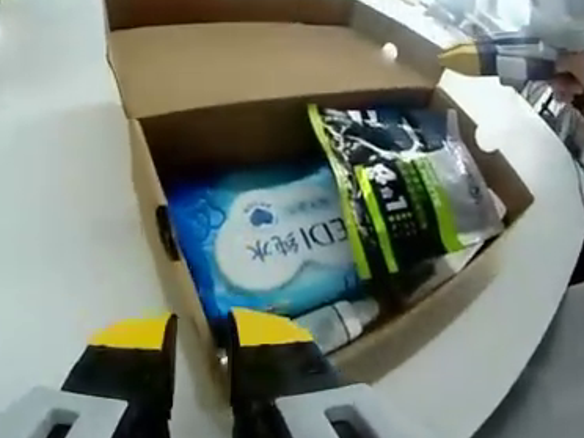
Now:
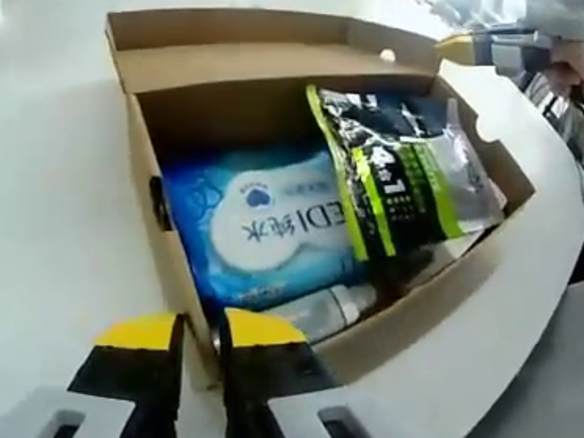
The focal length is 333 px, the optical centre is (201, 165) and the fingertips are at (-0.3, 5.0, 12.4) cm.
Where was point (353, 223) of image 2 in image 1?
[355, 240]
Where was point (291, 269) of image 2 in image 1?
[294, 287]
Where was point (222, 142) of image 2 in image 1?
[224, 161]
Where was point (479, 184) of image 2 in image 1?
[479, 195]
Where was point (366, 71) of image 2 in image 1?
[367, 86]
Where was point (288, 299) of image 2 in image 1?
[292, 316]
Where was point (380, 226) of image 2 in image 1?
[382, 243]
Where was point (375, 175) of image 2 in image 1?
[377, 192]
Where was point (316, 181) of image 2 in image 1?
[318, 198]
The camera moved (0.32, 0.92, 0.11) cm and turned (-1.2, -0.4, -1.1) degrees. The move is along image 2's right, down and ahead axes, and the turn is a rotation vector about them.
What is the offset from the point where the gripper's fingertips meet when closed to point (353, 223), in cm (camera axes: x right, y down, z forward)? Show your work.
In image 1: (355, 240)
Lens distortion: too large to triangulate
Estimated depth ≈ 16.5 cm
Right of the camera ≈ 8.2 cm
Down from the camera ≈ 3.1 cm
From the fingertips = (right, down, depth) - fingertips = (8.2, 3.1, 16.5) - (-0.3, 5.0, 12.4) = (8.5, -1.9, 4.1) cm
Is that point where the fingertips would close? no
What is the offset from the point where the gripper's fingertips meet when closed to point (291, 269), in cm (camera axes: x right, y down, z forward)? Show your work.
In image 1: (294, 287)
Lens distortion: too large to triangulate
Estimated depth ≈ 18.8 cm
Right of the camera ≈ 5.4 cm
Down from the camera ≈ 6.2 cm
From the fingertips = (right, down, depth) - fingertips = (5.4, 6.2, 18.8) - (-0.3, 5.0, 12.4) = (5.7, 1.2, 6.4) cm
Is that point where the fingertips would close? no
